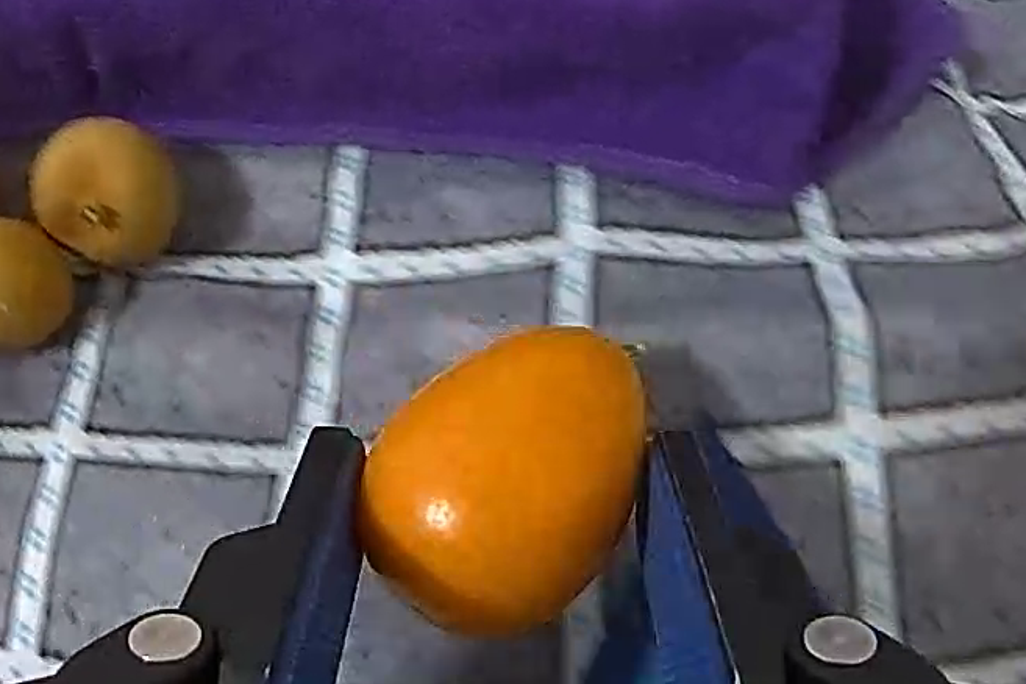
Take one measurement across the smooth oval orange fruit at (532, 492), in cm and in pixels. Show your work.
Real size ≈ 3.0 cm
Edge pixels: (424, 384), (603, 563)
Apparent size = sqrt((603 - 424)^2 + (563 - 384)^2) = 253 px
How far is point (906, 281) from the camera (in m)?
0.148
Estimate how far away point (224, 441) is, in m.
0.145
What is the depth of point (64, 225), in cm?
15.4
